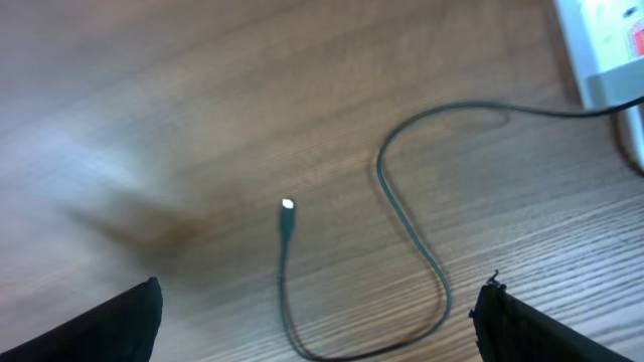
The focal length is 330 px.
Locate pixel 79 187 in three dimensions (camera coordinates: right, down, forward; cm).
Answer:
(-23.0, 0.7, 31.2)

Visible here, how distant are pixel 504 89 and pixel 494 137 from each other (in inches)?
1.72

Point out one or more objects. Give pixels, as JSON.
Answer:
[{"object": "cable", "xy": [415, 237]}]

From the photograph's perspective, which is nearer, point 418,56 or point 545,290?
point 418,56

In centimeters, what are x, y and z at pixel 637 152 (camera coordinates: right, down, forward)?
(29.6, -2.6, 30.1)

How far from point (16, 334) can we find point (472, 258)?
460 millimetres

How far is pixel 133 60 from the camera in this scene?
299mm

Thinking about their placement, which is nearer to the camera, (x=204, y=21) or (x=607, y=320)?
(x=204, y=21)

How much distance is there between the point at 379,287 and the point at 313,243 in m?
0.078

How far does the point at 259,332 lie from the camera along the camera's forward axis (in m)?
0.324

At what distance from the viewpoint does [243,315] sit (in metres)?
0.322

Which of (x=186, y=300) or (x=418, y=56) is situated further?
(x=186, y=300)

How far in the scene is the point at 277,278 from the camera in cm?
31.8

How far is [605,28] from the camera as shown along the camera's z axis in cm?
27.0

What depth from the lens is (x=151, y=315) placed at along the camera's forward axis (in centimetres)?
9.0

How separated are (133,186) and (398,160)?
0.832 ft

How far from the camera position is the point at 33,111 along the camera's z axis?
0.305 meters

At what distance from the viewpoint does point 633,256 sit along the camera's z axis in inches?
12.26
